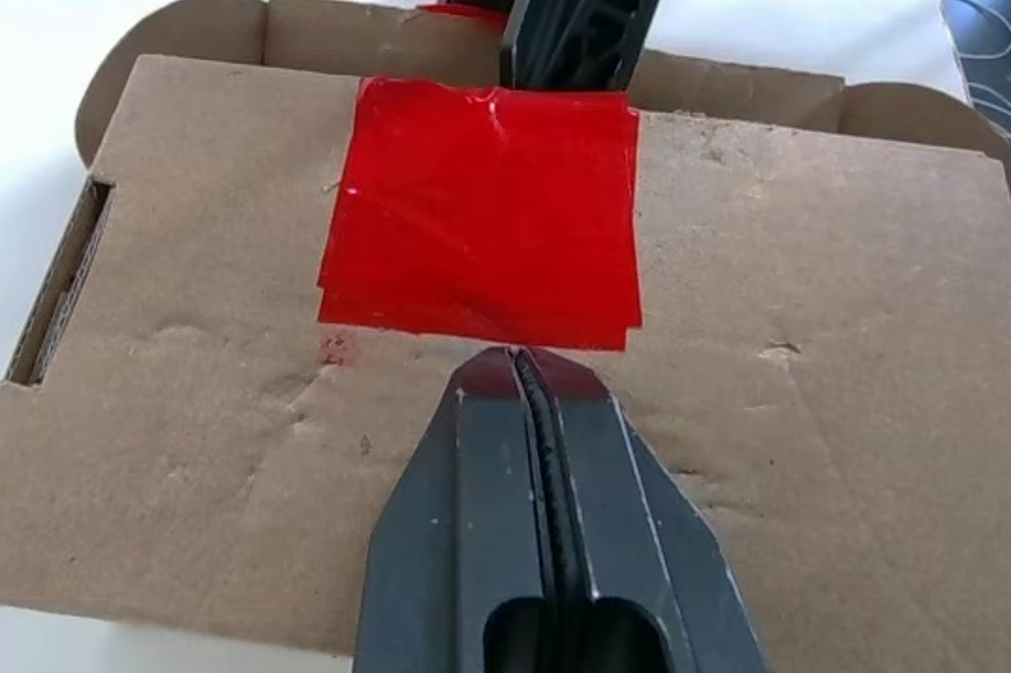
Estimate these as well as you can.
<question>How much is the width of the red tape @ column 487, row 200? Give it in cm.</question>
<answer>5 centimeters</answer>
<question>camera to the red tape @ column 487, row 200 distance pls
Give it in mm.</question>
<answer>120 millimeters</answer>
